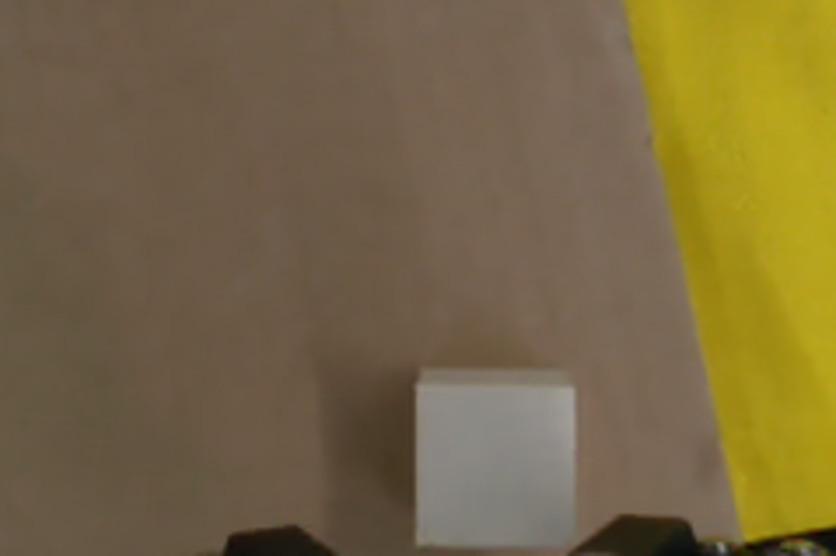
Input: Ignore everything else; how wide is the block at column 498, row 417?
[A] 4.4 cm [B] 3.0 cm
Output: B
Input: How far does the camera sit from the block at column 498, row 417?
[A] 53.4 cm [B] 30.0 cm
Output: B
